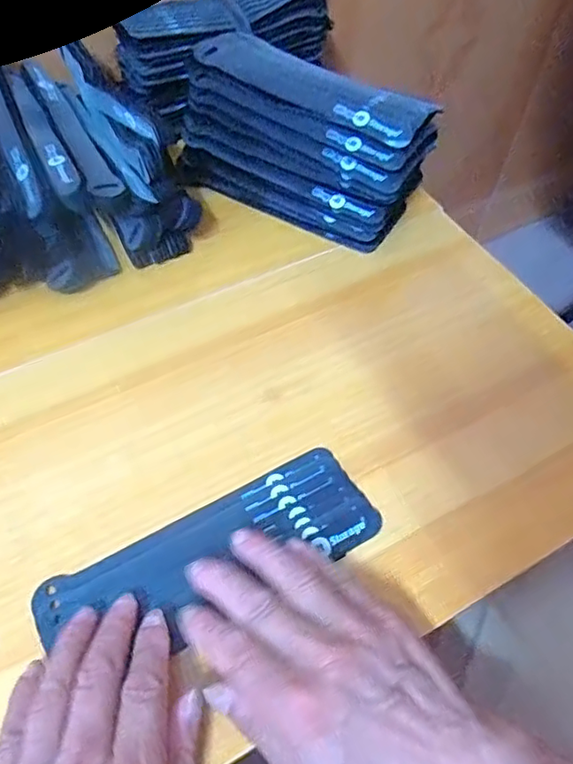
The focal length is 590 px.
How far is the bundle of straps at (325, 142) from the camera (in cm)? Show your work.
Opposite edges: (187, 89), (422, 177)
Physical span ≈ 21.5 cm
Span in pixels = sqrt((422 - 187)^2 + (177 - 89)^2) = 251 px
Depth = focal length * physical span / span in pixels = 590 * 21.5 / 251 = 50.5 cm
